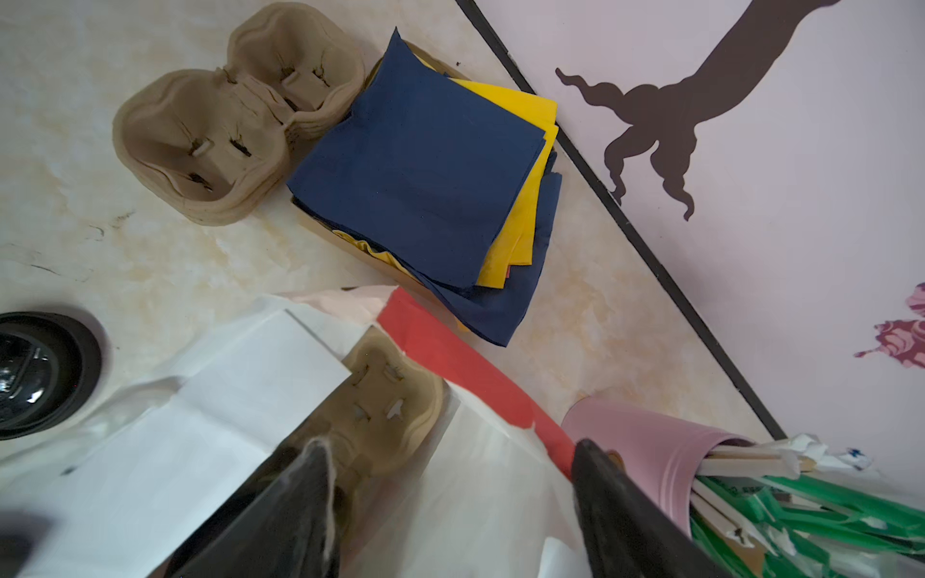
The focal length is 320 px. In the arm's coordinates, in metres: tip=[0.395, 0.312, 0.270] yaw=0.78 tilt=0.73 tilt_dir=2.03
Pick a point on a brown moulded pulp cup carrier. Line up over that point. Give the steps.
Brown moulded pulp cup carrier: at (395, 405)
Where the gripper would land: (377, 382)
Offset right in the image ≈ 0.017 m
Offset up in the image ≈ -0.020 m
Image right, in the arm's axes = (cos(yaw), sin(yaw)) = (cos(0.78), sin(0.78)) = (0.711, 0.703)
Image up, in the arm's axes = (-sin(yaw), cos(yaw)) = (-0.703, 0.711)
Move = offset right × image right + offset up × image up = 0.017 × (0.711, 0.703) + (-0.020) × (-0.703, 0.711) = (0.026, -0.002) m
Goal = tip + move = (0.395, 0.312) + (0.026, -0.002) = (0.421, 0.310) m
Distance to move = √(0.026² + (-0.002)²) = 0.026 m
Lined up to begin with (within 0.02 m)? 0.026 ≥ 0.02, so no
